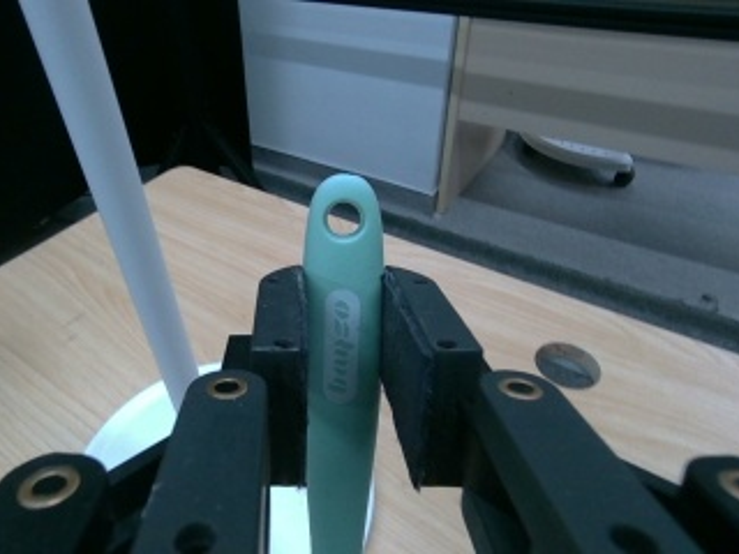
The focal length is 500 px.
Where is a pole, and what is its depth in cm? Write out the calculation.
Location: (123, 218)
Edge pixels: (94, 206), (142, 189)
Apparent size = sqrt((142 - 94)**2 + (206 - 189)**2) = 51 px
Actual size ~ 1.9 cm
Depth = focal length * actual size / apparent size = 500 * 1.9 / 51 = 18.6 cm
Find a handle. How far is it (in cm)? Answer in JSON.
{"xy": [342, 347], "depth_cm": 10.9}
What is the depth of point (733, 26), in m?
0.74
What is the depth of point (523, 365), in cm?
41.2
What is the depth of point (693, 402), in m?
0.38
